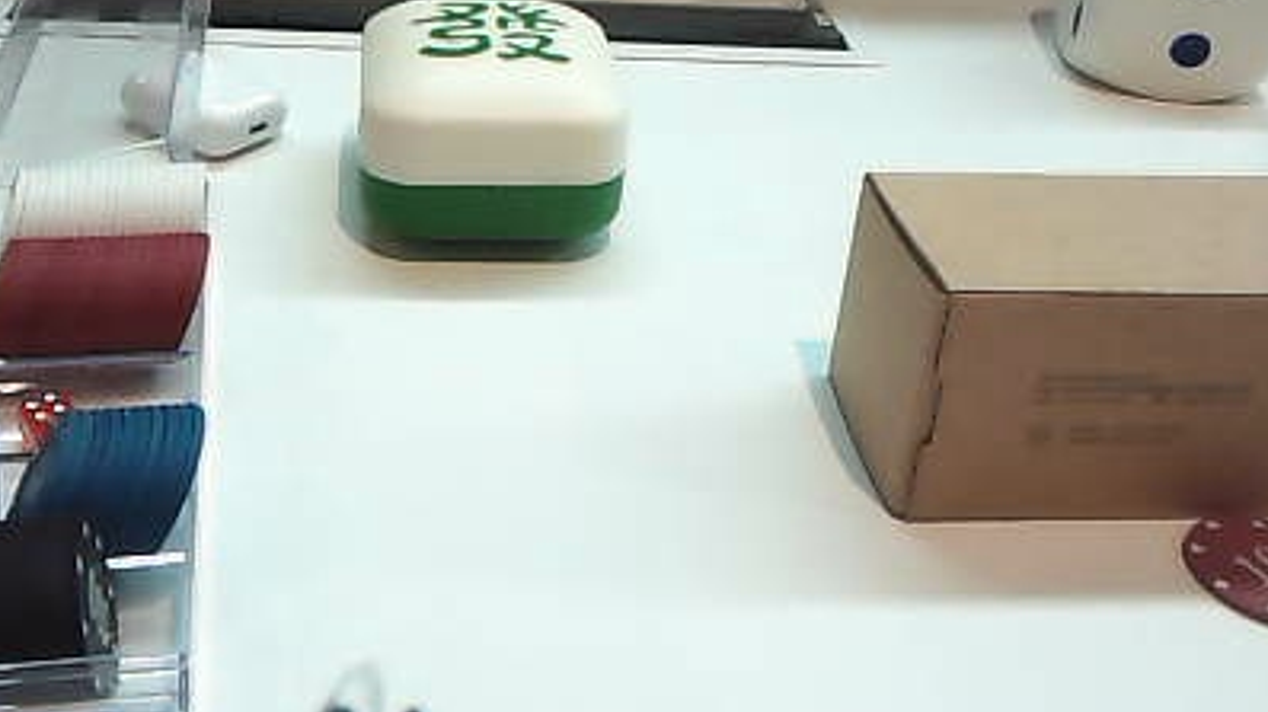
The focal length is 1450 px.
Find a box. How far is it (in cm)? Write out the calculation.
Position in the image: (1090, 346)
Endpoints: (1167, 177), (1167, 515)
Size in the image = 515 - 177 = 338 px
True size ~ 8.9 cm
Depth = focal length * true size / size in the image = 1450 * 8.9 / 338 = 38.2 cm
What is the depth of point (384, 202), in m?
0.459
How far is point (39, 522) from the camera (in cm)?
29.1
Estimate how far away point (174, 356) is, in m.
0.384
